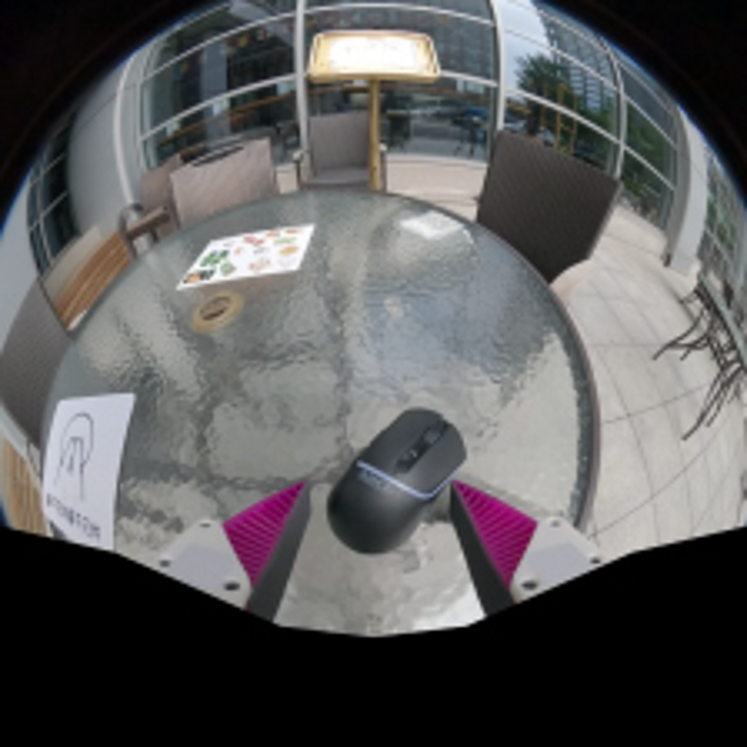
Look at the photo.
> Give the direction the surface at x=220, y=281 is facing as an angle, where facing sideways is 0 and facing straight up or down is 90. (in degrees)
roughly 90°
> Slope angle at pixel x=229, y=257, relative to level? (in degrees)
roughly 0°
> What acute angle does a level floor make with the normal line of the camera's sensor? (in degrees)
roughly 54°
